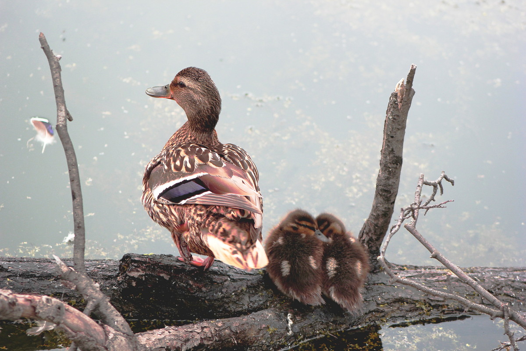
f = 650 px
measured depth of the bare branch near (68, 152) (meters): 1.06
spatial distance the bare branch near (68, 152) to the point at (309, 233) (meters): 0.64
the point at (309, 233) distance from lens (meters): 1.51
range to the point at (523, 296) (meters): 1.53
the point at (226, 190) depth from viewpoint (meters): 1.33
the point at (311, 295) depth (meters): 1.39
